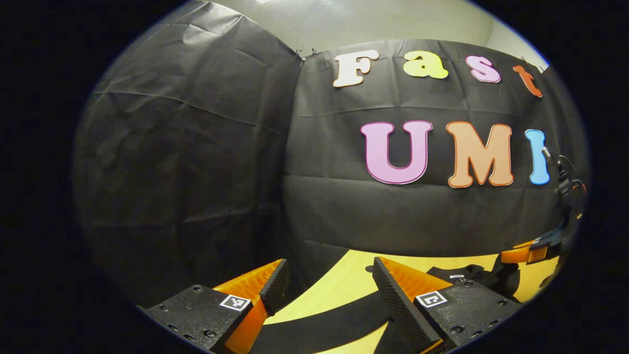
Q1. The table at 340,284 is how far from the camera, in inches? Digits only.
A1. 16.2

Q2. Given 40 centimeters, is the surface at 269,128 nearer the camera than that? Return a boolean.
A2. false

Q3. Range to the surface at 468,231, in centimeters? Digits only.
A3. 45.6

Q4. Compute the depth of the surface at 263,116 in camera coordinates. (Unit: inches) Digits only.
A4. 28.9

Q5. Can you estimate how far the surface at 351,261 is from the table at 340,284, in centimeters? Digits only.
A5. 16.2

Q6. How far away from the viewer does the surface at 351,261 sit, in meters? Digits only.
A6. 0.559

